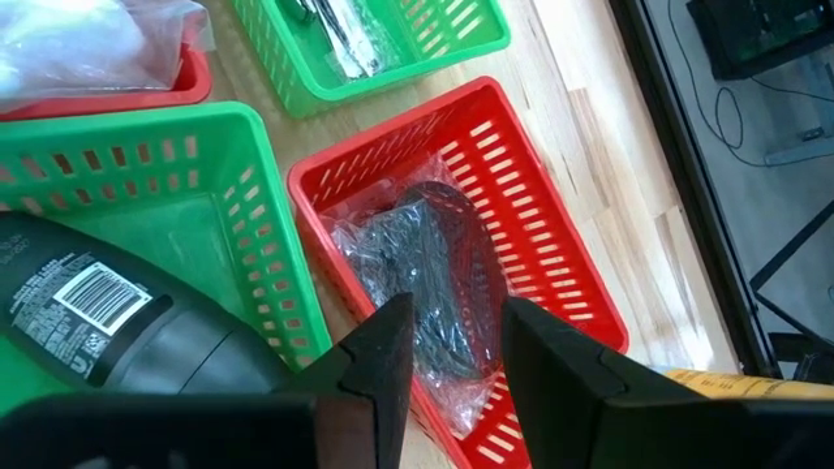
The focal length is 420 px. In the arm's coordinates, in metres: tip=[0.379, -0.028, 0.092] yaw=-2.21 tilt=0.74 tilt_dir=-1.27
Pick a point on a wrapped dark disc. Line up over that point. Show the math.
Wrapped dark disc: at (424, 282)
Going straight down, the gripper lands at: (334, 318)
Gap right in the picture ~ 0.026 m
Gap up in the picture ~ 0.014 m
Picture right, in the arm's axes = (cos(yaw), sin(yaw)) = (cos(-2.21), sin(-2.21)) = (-0.597, -0.803)
Picture up, in the arm's axes = (-sin(yaw), cos(yaw)) = (0.803, -0.597)
Move = gap right * picture right + gap up * picture up = 0.026 * (-0.597, -0.803) + 0.014 * (0.803, -0.597) = (-0.004, -0.029) m
Goal = tip + move = (0.379, -0.028) + (-0.004, -0.029) = (0.375, -0.057) m
Length of the move = sqrt((-0.004)**2 + (-0.029)**2) = 0.029 m
Lined up before the move (within 0.02 m)? 0.029 >= 0.02, so no
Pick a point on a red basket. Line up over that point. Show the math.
Red basket: at (547, 248)
Going straight down, the gripper lands at: (334, 318)
Gap right in the picture ~ 0.100 m
Gap up in the picture ~ 0.036 m
Picture right, in the arm's axes = (cos(yaw), sin(yaw)) = (cos(-2.21), sin(-2.21)) = (-0.597, -0.803)
Picture up, in the arm's axes = (-sin(yaw), cos(yaw)) = (0.803, -0.597)
Move = gap right * picture right + gap up * picture up = 0.100 * (-0.597, -0.803) + 0.036 * (0.803, -0.597) = (-0.031, -0.102) m
Goal = tip + move = (0.379, -0.028) + (-0.031, -0.102) = (0.348, -0.130) m
Length of the move = sqrt((-0.031)**2 + (-0.102)**2) = 0.107 m
Lined up before the move (within 0.02 m)? 0.107 >= 0.02, so no
